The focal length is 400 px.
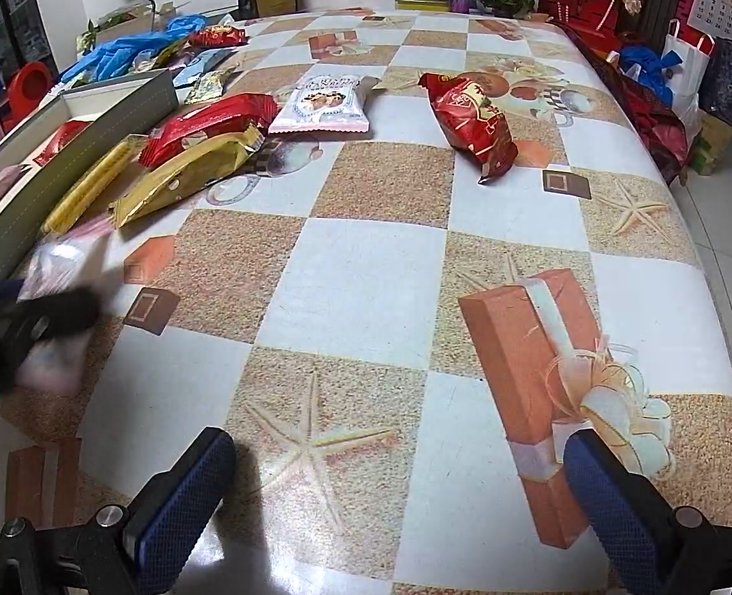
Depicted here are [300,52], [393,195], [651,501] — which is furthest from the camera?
[300,52]

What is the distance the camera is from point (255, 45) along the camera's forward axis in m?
0.361

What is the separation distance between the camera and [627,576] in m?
0.055

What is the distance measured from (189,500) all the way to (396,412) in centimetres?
6.6

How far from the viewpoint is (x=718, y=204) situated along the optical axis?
993mm

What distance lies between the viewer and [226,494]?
4.07 inches

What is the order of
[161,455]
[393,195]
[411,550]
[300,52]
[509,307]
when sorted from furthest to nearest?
[300,52] > [393,195] > [509,307] > [161,455] > [411,550]

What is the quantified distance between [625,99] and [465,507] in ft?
2.833

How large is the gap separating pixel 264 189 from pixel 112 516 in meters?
0.160

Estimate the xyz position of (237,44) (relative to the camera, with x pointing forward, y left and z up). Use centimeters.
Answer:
(37.1, 15.2, 29.0)

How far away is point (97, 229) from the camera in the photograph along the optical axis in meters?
0.186

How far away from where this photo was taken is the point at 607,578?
0.076 m

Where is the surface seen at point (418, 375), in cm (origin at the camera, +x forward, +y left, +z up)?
(12.3, -1.7, -2.5)

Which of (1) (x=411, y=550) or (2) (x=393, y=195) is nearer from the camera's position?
(1) (x=411, y=550)

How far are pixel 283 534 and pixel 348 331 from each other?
0.070 m

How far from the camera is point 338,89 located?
215 millimetres

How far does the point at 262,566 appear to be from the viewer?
0.090 meters

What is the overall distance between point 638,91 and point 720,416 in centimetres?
99.9

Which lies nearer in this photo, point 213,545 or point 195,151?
point 213,545

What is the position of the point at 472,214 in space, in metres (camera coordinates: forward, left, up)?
(0.167, -0.046, 0.036)

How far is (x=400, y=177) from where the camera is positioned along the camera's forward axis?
0.185 m

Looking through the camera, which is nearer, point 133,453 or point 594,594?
point 594,594

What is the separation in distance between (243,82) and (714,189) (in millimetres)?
1646
